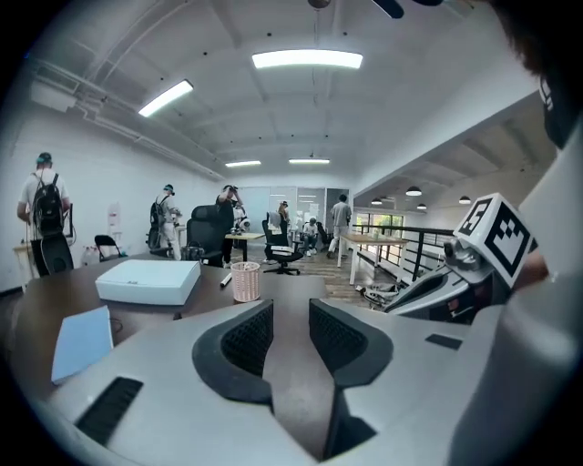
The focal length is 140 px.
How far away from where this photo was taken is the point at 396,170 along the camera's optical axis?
7.715 feet

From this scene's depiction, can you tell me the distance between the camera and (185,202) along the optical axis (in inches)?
144.06

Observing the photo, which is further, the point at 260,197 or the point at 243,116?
the point at 260,197

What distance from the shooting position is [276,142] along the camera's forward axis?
410.6 centimetres

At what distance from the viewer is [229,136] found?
3.590 meters

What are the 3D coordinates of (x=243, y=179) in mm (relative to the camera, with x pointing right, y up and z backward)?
(-1992, 2189, -5233)

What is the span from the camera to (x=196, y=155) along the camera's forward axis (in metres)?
3.542

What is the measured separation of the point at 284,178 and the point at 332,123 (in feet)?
8.569

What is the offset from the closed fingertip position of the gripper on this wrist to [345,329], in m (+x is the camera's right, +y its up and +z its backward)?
(0.018, 0.006, 0.052)

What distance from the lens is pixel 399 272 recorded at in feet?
6.676

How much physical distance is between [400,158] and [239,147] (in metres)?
4.879

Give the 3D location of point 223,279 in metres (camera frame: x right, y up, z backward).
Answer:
(-0.264, -0.179, -0.480)

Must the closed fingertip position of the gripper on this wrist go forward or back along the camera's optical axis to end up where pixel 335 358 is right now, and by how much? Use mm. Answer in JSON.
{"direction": "back", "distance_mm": 49}

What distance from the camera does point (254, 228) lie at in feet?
16.557

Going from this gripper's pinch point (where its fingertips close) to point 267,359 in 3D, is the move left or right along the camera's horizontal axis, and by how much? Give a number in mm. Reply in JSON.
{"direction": "left", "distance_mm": 52}

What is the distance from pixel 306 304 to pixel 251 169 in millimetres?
5800

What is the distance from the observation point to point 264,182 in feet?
16.962

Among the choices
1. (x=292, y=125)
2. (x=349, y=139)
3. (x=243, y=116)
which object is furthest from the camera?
(x=349, y=139)

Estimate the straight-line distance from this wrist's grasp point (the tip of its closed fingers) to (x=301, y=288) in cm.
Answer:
40.1

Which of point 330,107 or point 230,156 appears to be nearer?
point 330,107

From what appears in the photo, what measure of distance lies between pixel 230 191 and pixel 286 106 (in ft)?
8.042

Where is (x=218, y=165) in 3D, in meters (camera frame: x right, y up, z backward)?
(-2.904, 2.668, -4.682)

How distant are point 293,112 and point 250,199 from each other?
3376 millimetres

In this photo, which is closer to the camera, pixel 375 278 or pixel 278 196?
pixel 375 278

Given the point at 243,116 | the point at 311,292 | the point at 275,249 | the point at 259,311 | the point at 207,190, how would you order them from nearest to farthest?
the point at 259,311
the point at 311,292
the point at 275,249
the point at 243,116
the point at 207,190

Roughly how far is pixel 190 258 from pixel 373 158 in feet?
15.052

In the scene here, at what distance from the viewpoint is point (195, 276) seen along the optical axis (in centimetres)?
45.0
